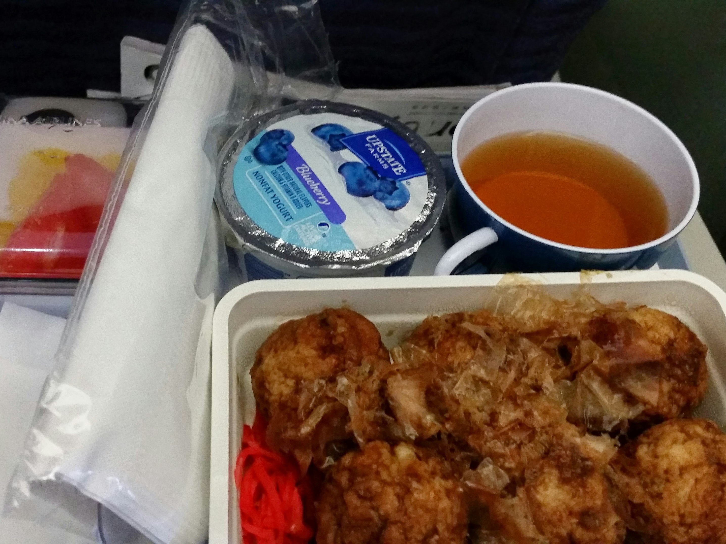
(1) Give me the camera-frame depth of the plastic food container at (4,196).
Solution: I'd estimate 33.0 cm.
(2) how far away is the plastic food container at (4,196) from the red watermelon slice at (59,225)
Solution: roughly 2.6 cm
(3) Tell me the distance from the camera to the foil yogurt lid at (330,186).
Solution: Estimated at 30.5 cm.
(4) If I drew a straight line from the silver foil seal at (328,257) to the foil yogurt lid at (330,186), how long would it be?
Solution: The distance is about 2.8 cm.
